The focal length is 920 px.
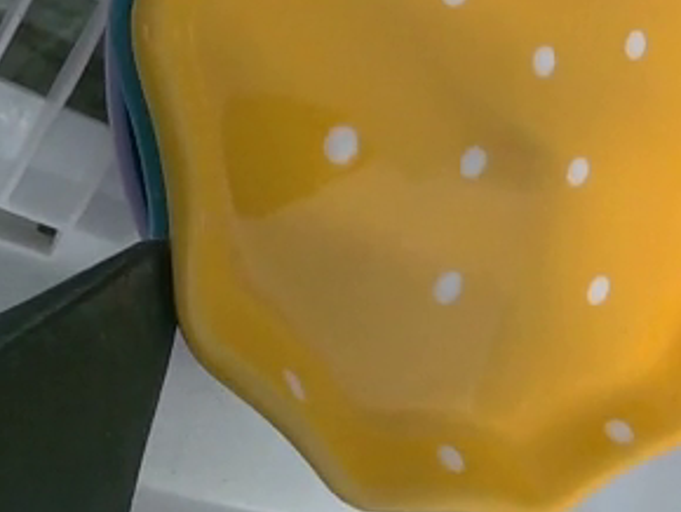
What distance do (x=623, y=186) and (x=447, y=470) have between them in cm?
7.7

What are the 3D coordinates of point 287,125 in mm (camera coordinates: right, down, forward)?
(-9, -24, 168)

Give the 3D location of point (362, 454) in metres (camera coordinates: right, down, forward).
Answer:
(0.005, 0.039, 0.188)

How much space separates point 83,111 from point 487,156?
8.9 centimetres

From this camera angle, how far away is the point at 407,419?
0.200 metres

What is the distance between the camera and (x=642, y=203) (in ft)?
0.710

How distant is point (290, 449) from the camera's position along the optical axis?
265 mm

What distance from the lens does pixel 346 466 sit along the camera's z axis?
0.599 feet

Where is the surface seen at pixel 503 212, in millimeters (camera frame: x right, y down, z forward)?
(35, -9, 197)

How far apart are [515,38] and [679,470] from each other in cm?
15.2

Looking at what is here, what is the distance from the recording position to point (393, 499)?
187mm

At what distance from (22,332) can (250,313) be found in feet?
0.216

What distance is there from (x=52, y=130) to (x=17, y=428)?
0.116 metres

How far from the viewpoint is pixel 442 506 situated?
19.3cm

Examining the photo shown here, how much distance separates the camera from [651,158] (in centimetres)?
21.4

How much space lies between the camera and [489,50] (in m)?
0.183

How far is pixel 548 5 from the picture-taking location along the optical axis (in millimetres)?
186

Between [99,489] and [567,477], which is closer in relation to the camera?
[99,489]

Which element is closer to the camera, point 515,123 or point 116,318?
point 116,318

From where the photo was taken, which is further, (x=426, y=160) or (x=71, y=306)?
(x=426, y=160)

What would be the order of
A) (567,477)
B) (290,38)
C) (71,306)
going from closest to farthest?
(71,306) < (290,38) < (567,477)

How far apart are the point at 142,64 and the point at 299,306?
0.184ft

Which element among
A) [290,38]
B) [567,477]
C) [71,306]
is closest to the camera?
[71,306]
